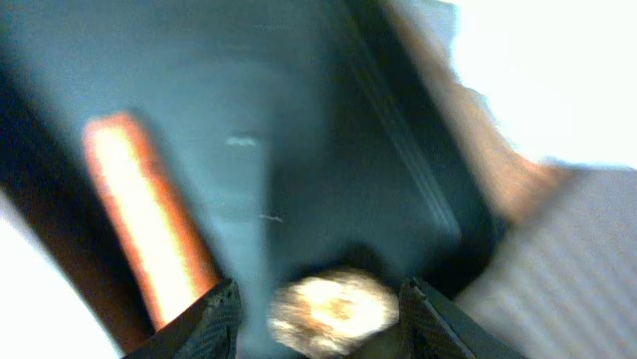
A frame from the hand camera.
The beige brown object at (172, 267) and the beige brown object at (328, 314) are 8.6 centimetres apart.
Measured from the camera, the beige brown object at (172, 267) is 16.6 centimetres away.
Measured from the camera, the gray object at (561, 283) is 25.0 centimetres away.
